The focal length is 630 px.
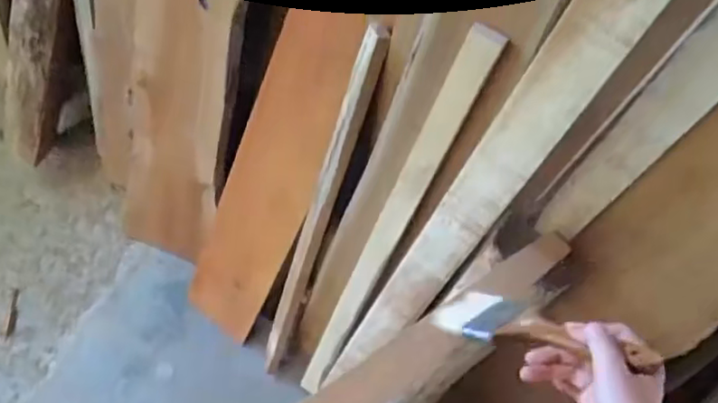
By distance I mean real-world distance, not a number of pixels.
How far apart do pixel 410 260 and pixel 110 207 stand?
853 millimetres

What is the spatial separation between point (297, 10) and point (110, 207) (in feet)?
2.588

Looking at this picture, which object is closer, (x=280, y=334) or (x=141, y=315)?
(x=280, y=334)

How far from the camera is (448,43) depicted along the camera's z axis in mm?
689

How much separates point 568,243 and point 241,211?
0.583 meters

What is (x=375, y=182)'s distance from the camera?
2.883 ft

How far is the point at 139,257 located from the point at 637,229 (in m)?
1.035

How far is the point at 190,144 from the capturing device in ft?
3.678

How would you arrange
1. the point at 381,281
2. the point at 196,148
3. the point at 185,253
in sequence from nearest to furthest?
the point at 381,281 < the point at 196,148 < the point at 185,253

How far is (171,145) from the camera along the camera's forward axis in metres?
1.137

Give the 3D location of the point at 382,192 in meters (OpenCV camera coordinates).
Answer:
(0.033, -0.012, 0.870)

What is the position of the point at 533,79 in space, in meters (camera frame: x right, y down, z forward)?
(0.173, -0.120, 0.627)

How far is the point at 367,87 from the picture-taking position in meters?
0.842

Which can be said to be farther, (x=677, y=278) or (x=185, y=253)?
(x=185, y=253)

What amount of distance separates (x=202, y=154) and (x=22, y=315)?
0.587 meters

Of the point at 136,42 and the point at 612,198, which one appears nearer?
the point at 612,198

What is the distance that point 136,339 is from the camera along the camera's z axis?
1.309 metres

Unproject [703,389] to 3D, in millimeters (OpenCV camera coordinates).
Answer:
(551, 302, 1014)

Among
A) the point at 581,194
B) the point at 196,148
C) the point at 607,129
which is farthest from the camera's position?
the point at 196,148

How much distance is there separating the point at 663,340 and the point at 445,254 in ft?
1.009

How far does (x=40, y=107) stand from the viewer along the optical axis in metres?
1.368

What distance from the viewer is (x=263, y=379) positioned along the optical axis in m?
1.297

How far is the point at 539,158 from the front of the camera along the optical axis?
0.675 meters
